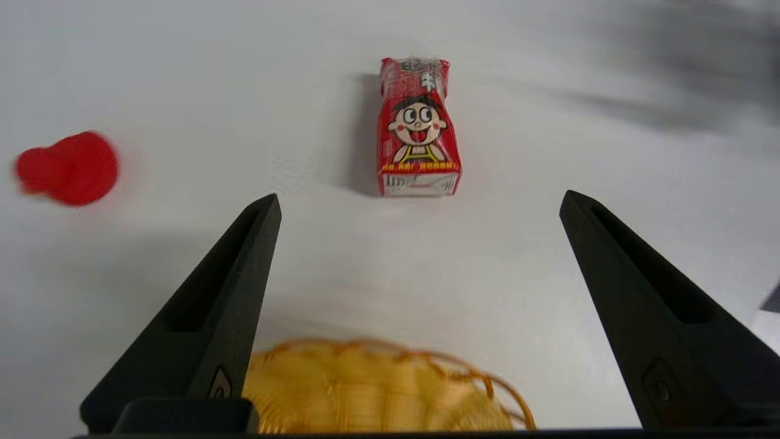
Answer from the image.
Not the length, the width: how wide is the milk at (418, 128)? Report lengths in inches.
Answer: 1.8 inches
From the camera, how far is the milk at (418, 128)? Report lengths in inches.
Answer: 9.0 inches
